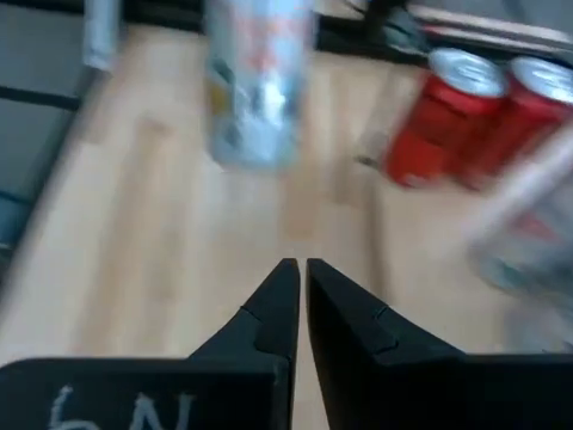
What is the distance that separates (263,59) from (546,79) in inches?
10.51

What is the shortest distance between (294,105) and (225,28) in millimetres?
54

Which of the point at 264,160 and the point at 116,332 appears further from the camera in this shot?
the point at 116,332

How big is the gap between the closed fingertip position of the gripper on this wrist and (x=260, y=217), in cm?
29.9

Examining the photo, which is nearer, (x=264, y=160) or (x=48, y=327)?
(x=264, y=160)

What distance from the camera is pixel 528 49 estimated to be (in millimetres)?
663

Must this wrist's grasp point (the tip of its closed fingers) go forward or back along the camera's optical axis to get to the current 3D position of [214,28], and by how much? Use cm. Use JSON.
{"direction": "forward", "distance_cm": 9.3}

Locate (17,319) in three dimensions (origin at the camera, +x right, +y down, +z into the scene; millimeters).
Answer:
(-222, 86, 310)

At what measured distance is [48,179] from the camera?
387 millimetres

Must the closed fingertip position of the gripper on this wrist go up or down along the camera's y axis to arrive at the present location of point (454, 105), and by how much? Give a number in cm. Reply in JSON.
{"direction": "up", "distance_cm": 10.5}

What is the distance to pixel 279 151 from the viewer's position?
0.23 metres

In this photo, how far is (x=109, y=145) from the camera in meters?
0.42

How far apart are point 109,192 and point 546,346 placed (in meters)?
0.40

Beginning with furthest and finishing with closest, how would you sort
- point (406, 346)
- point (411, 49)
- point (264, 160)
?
1. point (411, 49)
2. point (264, 160)
3. point (406, 346)

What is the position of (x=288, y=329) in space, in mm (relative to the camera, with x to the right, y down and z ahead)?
(0, 20, 67)

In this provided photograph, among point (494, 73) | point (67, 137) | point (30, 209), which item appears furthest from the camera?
point (67, 137)

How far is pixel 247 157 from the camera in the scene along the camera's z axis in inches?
8.78

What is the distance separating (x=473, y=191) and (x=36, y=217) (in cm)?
44.1

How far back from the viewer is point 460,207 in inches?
15.71

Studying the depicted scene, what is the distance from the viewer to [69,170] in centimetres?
39.9

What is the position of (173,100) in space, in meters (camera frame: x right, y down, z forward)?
(-0.142, -0.143, 0.482)

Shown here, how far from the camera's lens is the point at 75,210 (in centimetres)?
37.3

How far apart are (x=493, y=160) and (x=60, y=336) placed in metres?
0.41

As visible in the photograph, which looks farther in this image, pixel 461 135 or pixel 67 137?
pixel 67 137

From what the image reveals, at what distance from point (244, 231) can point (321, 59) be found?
0.33 m

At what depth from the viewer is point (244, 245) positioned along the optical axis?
0.39m

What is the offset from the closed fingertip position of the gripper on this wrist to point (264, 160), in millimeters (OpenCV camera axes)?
(-20, -49, 115)
